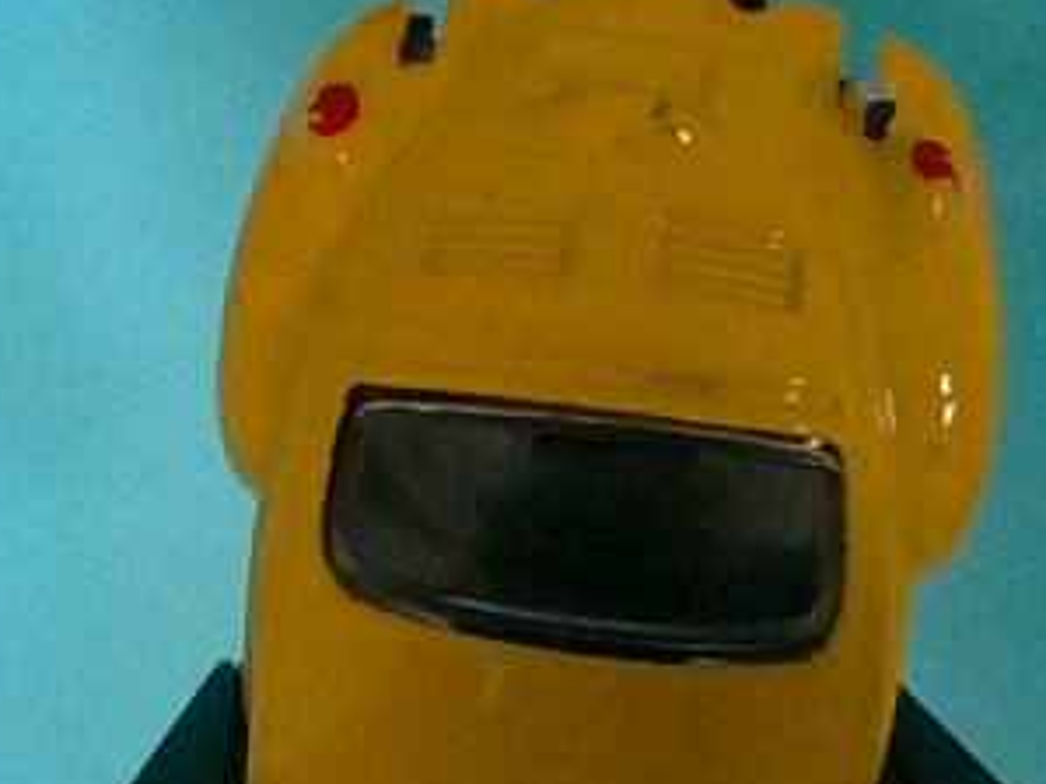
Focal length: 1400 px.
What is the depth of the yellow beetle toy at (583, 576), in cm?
7.5
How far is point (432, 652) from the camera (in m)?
0.07
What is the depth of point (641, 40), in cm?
8.1
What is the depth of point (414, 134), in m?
0.08
